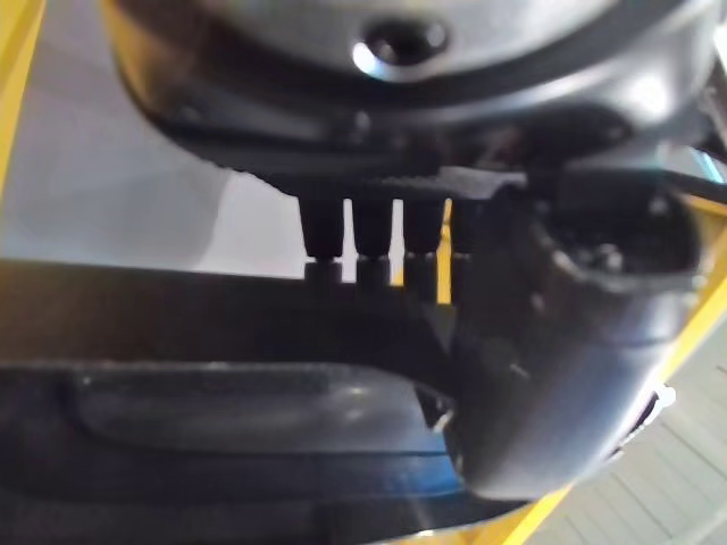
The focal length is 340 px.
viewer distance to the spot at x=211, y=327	9 cm.
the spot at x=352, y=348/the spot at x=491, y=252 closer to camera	The spot at x=491, y=252.
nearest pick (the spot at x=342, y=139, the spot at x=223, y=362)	The spot at x=342, y=139.
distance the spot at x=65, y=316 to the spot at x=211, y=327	3 cm.
